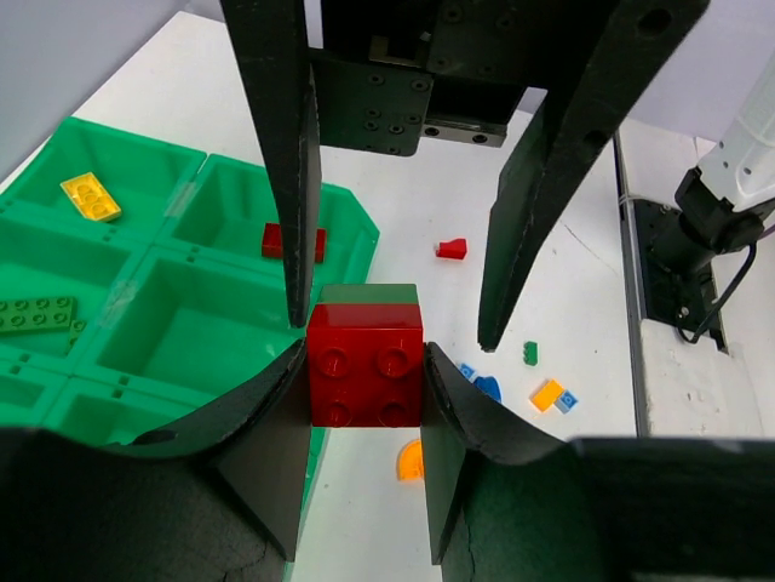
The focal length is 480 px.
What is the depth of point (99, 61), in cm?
59.2
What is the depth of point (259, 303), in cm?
41.7
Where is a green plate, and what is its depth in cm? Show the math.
Location: (36, 314)
Edge pixels: (37, 298), (38, 331)
Size in the image = √((38 - 37)² + (331 - 298)²) = 33 px
Actual size ≈ 3.0 cm
Distance = focal length · actual size / size in the image = 480 · 3.0 / 33 = 43.6 cm
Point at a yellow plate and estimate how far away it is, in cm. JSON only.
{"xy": [90, 195], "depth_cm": 47.8}
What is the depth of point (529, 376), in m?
0.480
